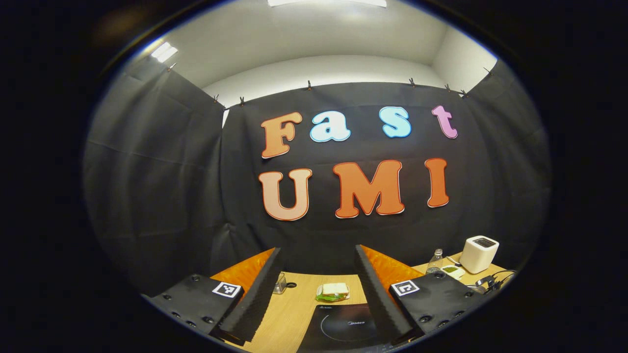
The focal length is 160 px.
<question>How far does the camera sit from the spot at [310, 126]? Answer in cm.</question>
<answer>83.9 centimeters</answer>
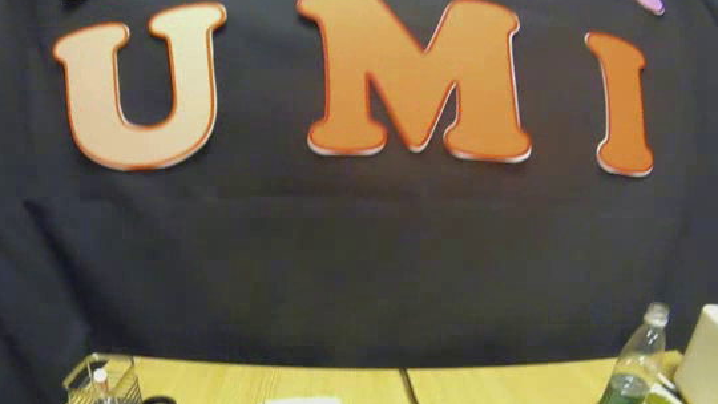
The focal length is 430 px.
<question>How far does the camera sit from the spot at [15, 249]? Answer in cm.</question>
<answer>62.5 centimeters</answer>
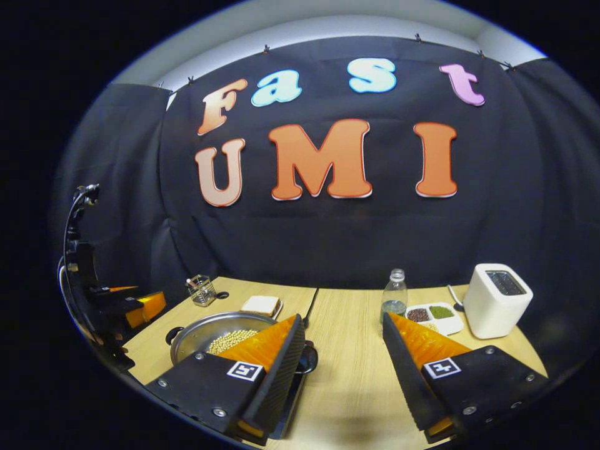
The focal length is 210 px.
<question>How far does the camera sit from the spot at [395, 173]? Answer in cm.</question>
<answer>62.6 centimeters</answer>
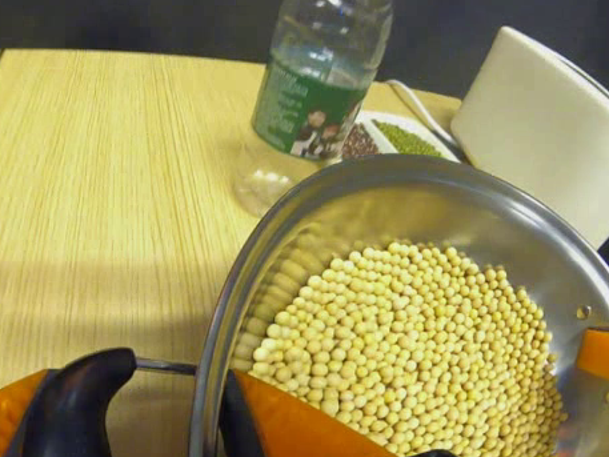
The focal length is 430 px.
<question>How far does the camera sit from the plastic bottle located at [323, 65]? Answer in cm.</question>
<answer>21.9 centimeters</answer>
